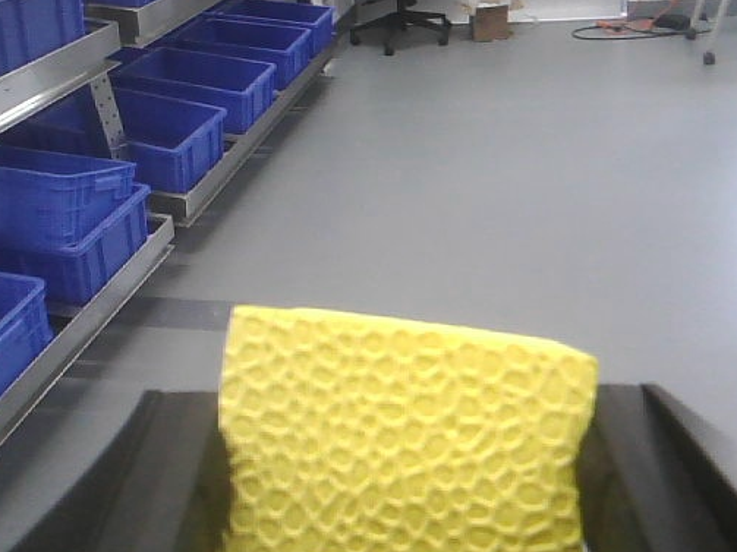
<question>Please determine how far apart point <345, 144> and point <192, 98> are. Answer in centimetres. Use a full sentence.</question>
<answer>In the real scene, point <345, 144> and point <192, 98> are separated by 67 cm, point to point.</answer>
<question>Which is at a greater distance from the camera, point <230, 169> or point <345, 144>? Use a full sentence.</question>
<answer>Between point <230, 169> and point <345, 144>, the object deeper in the scene is point <345, 144>.</answer>
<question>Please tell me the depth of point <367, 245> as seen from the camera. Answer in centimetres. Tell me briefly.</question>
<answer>The depth at point <367, 245> is 226 cm.</answer>
